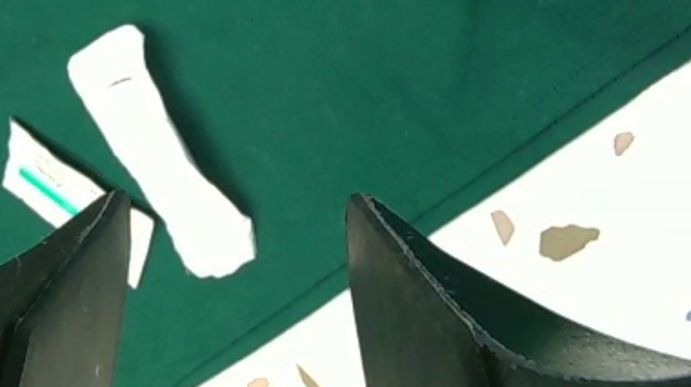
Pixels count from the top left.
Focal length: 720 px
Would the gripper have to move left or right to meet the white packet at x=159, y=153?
left
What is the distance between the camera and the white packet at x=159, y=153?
29.3 centimetres
